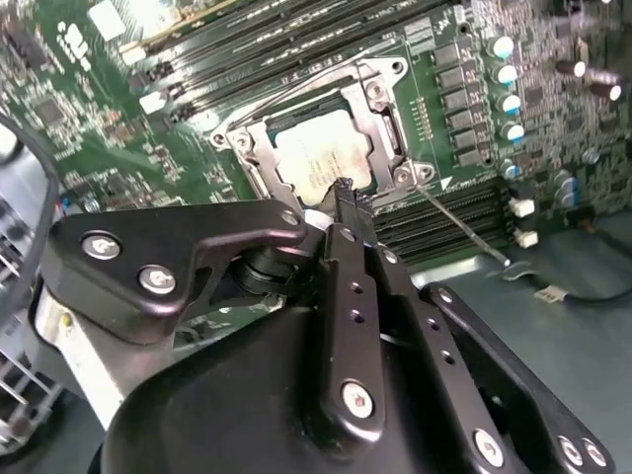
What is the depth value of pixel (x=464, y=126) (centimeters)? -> 19 centimetres
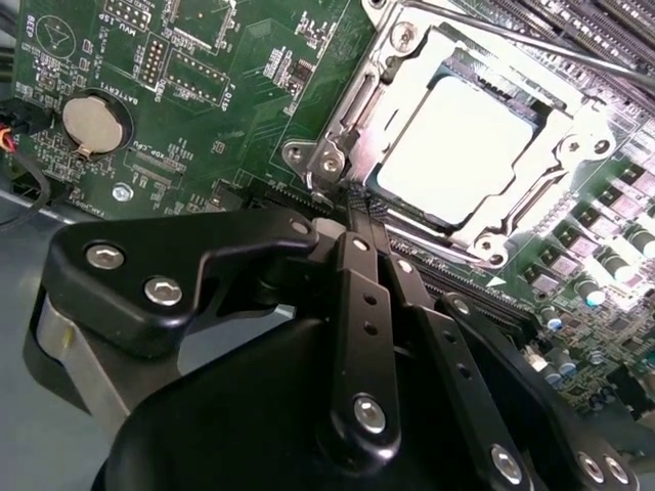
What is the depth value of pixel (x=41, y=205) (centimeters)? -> 14 centimetres
